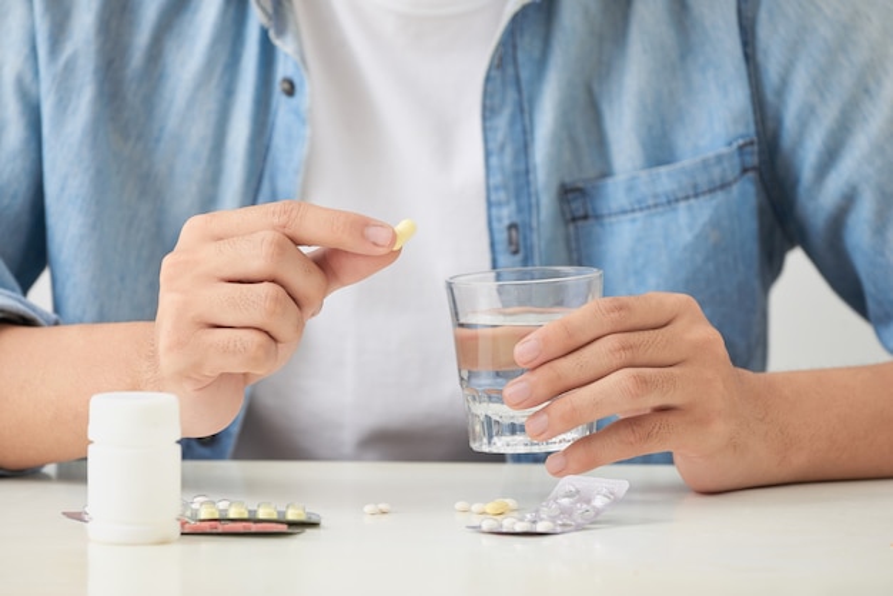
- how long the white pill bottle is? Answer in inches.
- 2.9 in.
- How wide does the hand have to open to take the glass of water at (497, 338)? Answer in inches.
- 3.4 in.
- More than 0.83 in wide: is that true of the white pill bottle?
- Yes.
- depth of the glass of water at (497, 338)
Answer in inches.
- 41.3 in.
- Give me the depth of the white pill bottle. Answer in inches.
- 37.4 in.
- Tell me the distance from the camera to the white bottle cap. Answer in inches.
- 37.2 in.
